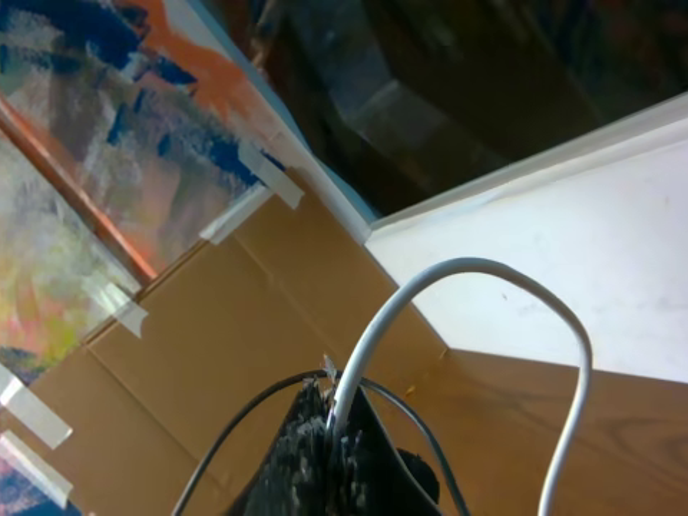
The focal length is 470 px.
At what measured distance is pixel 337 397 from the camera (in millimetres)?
88

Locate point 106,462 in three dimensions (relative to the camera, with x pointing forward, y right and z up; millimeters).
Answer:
(914, -480, -414)

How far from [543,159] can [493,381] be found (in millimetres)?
509

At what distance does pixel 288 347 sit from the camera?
106.1 cm

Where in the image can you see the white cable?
(427,274)

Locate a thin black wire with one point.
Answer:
[247,409]

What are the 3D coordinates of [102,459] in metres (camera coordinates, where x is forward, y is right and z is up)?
(0.912, -0.488, -0.407)

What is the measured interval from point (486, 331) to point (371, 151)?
45.2cm

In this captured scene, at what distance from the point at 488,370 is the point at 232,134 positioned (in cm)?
78.1

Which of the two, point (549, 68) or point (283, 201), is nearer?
point (283, 201)

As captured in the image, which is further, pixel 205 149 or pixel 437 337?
pixel 437 337

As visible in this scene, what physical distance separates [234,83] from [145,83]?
20.1cm

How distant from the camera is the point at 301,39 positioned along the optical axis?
0.896 meters

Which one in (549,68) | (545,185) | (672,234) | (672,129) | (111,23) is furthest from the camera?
(549,68)

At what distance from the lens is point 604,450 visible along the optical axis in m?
0.664

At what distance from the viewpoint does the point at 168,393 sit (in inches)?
38.05

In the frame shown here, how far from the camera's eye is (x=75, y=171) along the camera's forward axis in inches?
37.75

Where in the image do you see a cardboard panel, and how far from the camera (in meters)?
(198, 344), 0.998 meters

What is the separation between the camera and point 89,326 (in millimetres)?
934

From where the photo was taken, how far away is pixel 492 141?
0.724 m

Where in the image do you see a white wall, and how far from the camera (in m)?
(670, 244), 0.536 m
